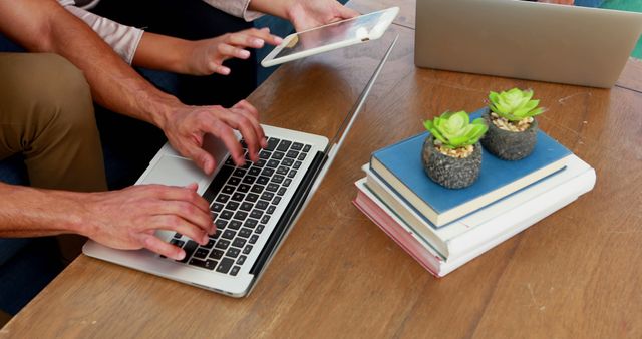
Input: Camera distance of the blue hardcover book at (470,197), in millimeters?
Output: 878 mm from the camera.
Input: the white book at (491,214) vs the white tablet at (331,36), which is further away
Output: That would be the white tablet.
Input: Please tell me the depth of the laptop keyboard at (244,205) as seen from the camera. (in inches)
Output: About 38.0 in.
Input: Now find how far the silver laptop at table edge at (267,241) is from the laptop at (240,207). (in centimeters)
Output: About 6.5 cm, straight-line.
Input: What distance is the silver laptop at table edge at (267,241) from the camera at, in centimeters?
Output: The silver laptop at table edge at (267,241) sits about 91.9 cm away.
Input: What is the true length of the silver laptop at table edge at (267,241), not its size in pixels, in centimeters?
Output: Somewhere around 37.2 cm.
